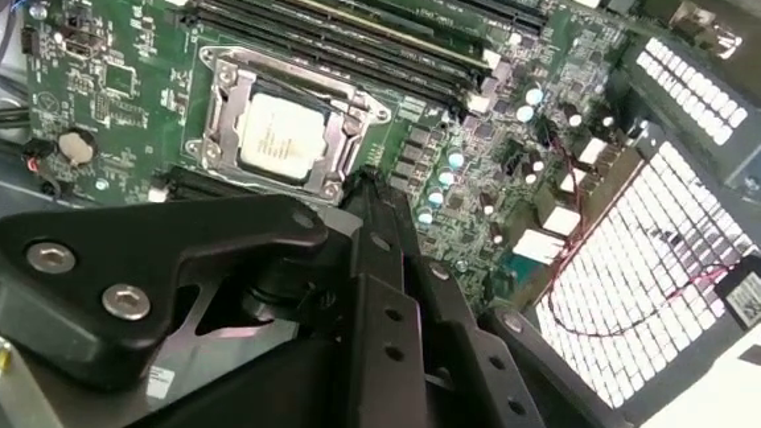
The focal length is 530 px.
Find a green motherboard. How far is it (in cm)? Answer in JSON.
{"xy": [374, 9], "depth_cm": 24.0}
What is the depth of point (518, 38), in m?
0.243
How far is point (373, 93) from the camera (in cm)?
26.9
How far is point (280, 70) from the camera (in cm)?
26.6
